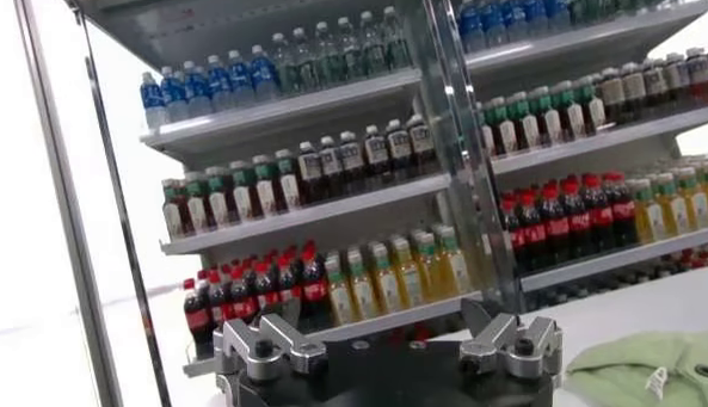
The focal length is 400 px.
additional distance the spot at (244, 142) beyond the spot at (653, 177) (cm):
26
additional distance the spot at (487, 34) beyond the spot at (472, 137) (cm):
23
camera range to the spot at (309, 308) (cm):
115
